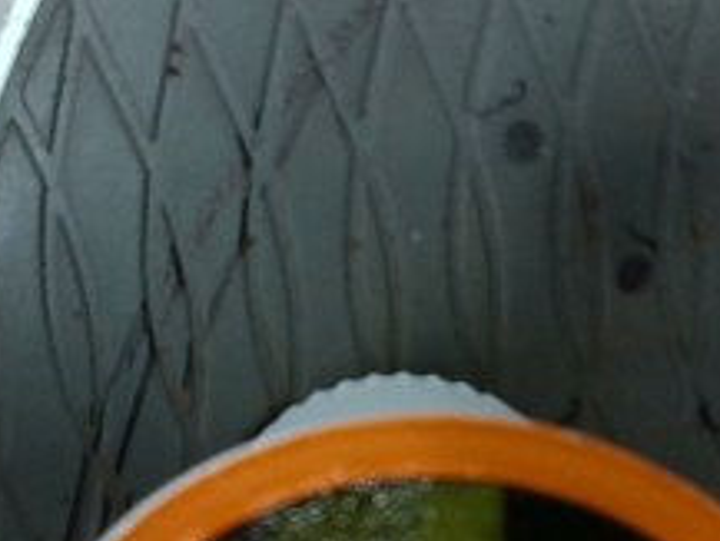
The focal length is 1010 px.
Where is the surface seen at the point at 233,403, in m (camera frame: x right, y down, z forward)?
(-0.013, 0.013, 0.101)

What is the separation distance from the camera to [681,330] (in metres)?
0.101

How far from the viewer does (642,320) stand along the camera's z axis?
0.101m

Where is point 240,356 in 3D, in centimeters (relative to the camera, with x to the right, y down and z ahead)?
(-1.2, 0.9, 10.1)

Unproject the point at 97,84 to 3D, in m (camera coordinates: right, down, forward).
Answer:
(-0.025, -0.018, 0.096)

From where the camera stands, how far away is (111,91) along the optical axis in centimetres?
9.6

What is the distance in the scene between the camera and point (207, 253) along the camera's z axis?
0.099 metres

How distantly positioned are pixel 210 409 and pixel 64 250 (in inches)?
0.84

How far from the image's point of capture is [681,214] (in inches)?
3.92

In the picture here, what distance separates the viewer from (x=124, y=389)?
10.1 centimetres

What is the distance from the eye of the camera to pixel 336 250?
9.9 centimetres

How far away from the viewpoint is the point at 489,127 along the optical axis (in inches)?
3.85

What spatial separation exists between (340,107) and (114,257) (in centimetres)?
2.6

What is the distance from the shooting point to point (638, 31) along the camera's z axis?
0.318 ft

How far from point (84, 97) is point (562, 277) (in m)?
0.049

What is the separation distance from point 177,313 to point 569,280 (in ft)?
0.127

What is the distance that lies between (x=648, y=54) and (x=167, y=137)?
1.82 inches
